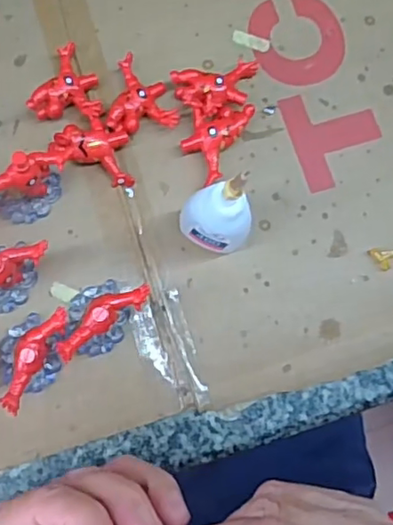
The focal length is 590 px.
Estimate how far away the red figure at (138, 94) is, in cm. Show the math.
Endpoints: (129, 51), (129, 135)
Physical size ≈ 4.6 cm
Apparent size = 135 − 51 = 84 px
Depth = focal length × physical size ÷ apparent size = 590 × 4.6 ÷ 84 = 32.3 cm
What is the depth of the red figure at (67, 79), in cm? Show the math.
Endpoints: (61, 47), (60, 117)
Physical size ≈ 3.9 cm
Apparent size = √((61 − 60)² + (117 − 47)²) = 70 px
Depth = focal length × physical size ÷ apparent size = 590 × 3.9 ÷ 70 = 32.9 cm
